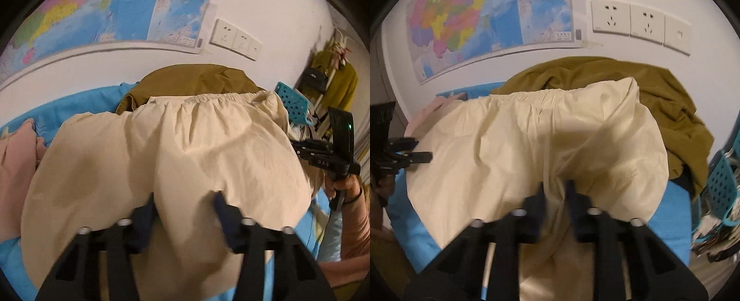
1. Let me know the depth of the olive garment at pixel x=659, y=93. Give it in metres. Tell me briefly.
Maybe 0.169 m.
2. Let me know the depth of the spot at pixel x=579, y=230. Give it in metres. Tell me briefly.
Maybe 0.065 m.
3. Let me know the depth of the spot at pixel x=671, y=128. Give it in metres. Tell me briefly.
Maybe 0.144 m.
4. Let me know the depth of the spot at pixel x=540, y=62. Give it in metres. Tell me briefly.
Maybe 0.304 m.
